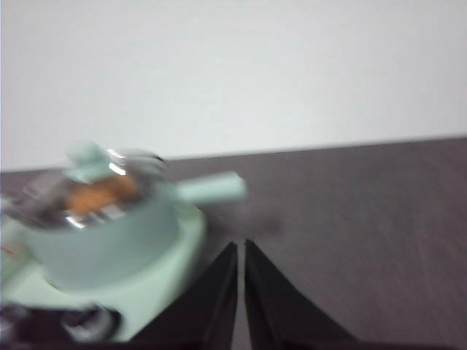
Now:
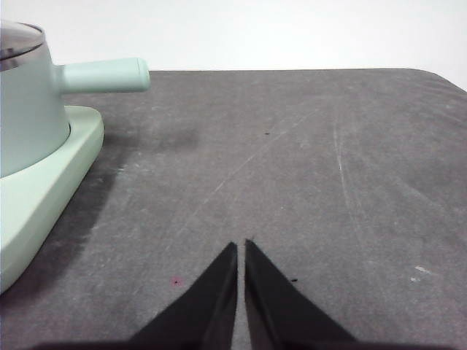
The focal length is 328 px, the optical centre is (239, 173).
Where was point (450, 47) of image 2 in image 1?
out of view
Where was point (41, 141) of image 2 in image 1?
[163, 245]
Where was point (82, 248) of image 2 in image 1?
hidden
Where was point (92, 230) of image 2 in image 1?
hidden
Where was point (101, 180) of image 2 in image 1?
[203, 268]
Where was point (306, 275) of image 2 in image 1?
out of view
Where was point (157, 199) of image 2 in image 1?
hidden
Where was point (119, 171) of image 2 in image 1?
hidden
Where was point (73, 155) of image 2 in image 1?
[185, 255]
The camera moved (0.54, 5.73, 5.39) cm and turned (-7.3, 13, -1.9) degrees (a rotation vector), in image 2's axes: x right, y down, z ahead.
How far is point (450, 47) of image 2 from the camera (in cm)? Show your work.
In image 1: out of view, so can't triangulate
Estimated depth ≈ 66.5 cm
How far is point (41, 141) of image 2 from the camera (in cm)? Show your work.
In image 1: (163, 245)
Lens distortion: small
Corrected for the turn = (163, 245) rotated by (7.3, -13, 1.9) degrees = (79, 202)
Parallax in y = 202 − 141 = 61 px
Pixels from centre = 202 − 173 = 29 px
Depth = (focal length × move down − pixels from centre × move ahead) ÷ parallax = (328 × 5.73 − 29 × 5.39) ÷ 61 = (1879.44 − 156.31) ÷ 61 = 1723.13 ÷ 61 = 28.2 cm
